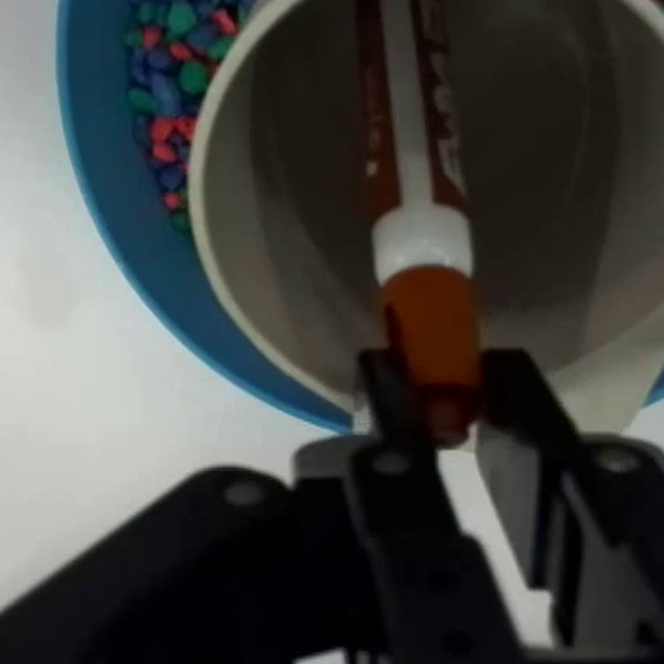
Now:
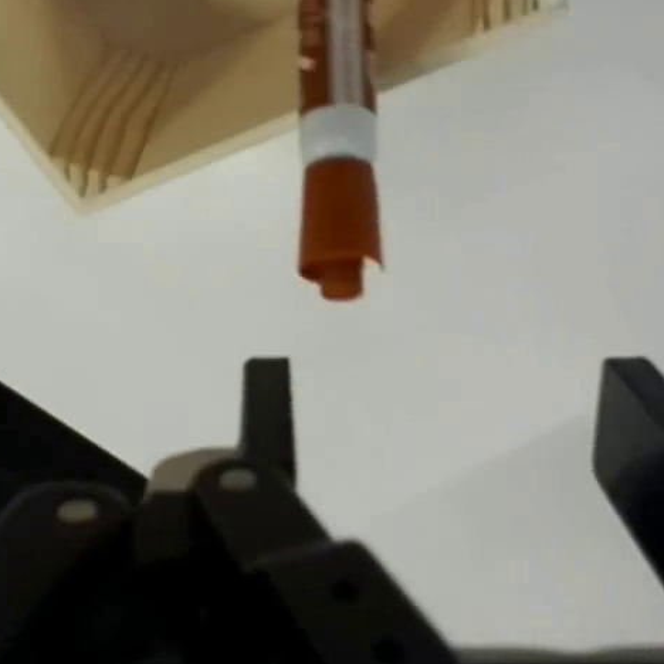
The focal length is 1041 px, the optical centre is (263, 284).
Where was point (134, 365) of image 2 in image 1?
out of view
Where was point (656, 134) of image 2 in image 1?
out of view
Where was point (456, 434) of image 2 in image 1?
out of view
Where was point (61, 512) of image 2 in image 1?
on the gripper
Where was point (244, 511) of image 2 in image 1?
on the gripper
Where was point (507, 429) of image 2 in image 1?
out of view
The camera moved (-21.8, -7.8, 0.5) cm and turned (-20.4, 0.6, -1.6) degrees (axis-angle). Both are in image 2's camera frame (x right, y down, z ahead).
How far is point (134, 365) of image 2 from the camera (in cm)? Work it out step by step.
In image 1: out of view, so can't triangulate
Depth by eye ≈ 41.0 cm
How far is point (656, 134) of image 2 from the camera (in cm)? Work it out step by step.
In image 1: out of view, so can't triangulate
Depth by eye ≈ 30.5 cm
